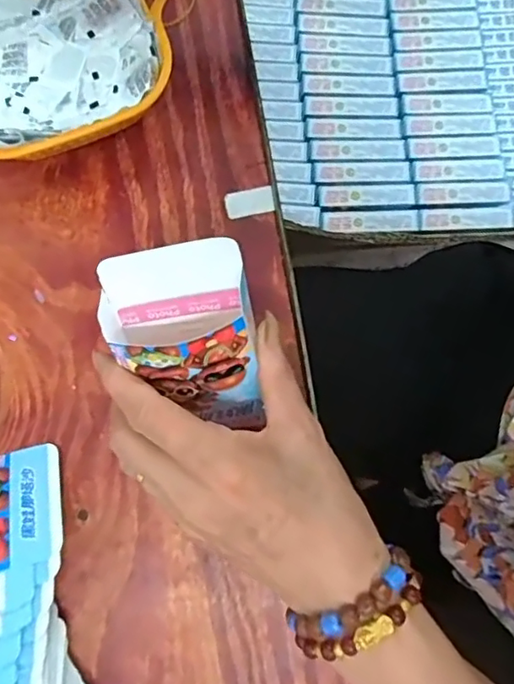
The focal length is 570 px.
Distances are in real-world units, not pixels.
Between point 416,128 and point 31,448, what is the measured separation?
44.8 cm

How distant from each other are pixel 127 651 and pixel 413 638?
171 mm

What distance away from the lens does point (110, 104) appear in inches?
12.25

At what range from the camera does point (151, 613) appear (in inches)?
13.62

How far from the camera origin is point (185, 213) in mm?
359

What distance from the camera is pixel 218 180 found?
361 millimetres

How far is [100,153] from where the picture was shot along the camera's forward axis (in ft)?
1.174

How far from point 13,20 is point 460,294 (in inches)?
15.99

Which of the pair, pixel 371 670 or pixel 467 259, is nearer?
pixel 371 670

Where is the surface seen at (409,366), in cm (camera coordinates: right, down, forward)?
(13.5, 1.9, 52.9)

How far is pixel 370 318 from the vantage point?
0.533 m

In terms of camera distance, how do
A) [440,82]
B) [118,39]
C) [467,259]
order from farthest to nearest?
[440,82] > [467,259] > [118,39]

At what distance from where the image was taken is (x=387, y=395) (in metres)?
0.533

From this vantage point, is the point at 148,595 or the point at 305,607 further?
the point at 148,595

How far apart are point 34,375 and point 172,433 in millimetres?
136

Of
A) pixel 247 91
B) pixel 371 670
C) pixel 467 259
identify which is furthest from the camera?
pixel 467 259

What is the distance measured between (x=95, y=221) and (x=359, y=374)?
289 mm

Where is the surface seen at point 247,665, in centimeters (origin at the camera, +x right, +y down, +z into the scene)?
(-0.7, 18.0, 34.7)

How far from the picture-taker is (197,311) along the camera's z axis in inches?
10.87

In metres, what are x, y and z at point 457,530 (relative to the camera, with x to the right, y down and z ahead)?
(0.125, 0.116, 0.388)

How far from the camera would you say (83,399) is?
13.69 inches

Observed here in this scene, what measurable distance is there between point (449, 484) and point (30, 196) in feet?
1.058

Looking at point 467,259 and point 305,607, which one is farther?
point 467,259
